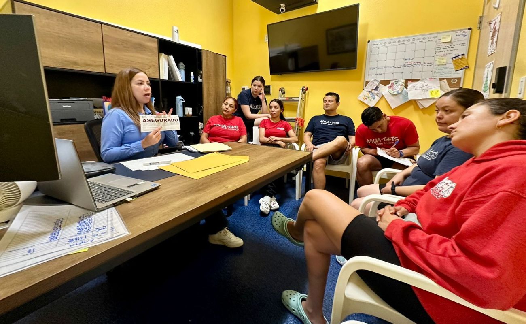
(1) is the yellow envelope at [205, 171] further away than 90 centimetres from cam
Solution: Yes
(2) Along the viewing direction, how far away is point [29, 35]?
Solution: Point [29, 35] lies at roughly 58.4 centimetres from the camera.
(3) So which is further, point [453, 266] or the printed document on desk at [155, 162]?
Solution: Of point [453, 266] and the printed document on desk at [155, 162], the camera is farther from the printed document on desk at [155, 162].
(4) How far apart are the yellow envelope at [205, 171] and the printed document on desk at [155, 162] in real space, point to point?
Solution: The direct distance between the yellow envelope at [205, 171] and the printed document on desk at [155, 162] works out to 28.8 centimetres.
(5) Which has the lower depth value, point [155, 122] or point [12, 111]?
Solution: Checking point [155, 122] against point [12, 111], the one with less depth is point [12, 111].
